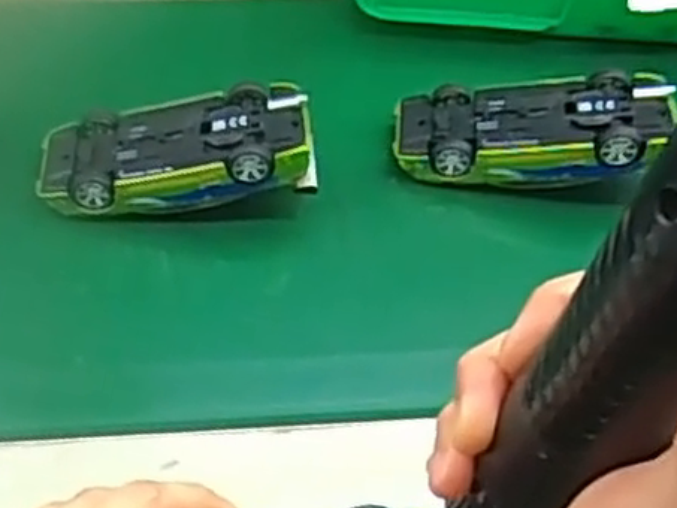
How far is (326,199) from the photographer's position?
51.7 centimetres

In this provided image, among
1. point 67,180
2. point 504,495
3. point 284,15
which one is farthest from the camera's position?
point 284,15

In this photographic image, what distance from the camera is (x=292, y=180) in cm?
47.1

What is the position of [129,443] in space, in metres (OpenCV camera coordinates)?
(-0.083, 0.076, 0.396)

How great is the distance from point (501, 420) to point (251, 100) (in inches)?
10.37

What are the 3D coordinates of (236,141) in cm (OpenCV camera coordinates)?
(-4.8, -5.3, 46.9)

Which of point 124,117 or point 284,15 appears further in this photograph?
point 284,15

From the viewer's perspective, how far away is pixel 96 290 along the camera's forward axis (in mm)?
452

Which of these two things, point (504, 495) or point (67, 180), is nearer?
point (504, 495)

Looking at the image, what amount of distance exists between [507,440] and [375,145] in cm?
30.3

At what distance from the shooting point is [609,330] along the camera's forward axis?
0.224 m

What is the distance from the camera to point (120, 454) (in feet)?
1.293

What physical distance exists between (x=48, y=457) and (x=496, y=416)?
0.204m

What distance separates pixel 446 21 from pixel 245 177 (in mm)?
192

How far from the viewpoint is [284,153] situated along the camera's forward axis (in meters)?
0.460

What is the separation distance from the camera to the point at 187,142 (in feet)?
1.547

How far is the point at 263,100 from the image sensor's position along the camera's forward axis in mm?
484

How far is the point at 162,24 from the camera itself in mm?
574

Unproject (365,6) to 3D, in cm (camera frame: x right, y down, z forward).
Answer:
(1.5, -14.5, 60.1)

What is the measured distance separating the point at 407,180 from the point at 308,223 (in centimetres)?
6.0

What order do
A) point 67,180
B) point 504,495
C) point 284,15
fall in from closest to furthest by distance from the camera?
point 504,495 → point 67,180 → point 284,15

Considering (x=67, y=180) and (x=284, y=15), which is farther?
(x=284, y=15)

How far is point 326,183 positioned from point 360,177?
0.019 metres
